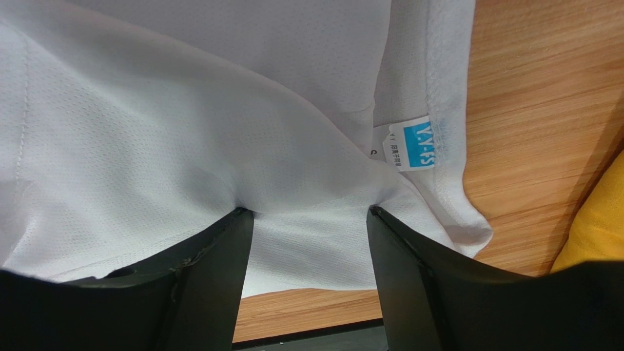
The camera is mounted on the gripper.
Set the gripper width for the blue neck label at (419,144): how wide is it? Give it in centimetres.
About 2.0 centimetres across.

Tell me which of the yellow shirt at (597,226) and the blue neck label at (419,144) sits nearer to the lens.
Closer: the blue neck label

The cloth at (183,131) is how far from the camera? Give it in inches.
Looks like 4.5 inches.

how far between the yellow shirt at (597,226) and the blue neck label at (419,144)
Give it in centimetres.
About 11.5 centimetres.

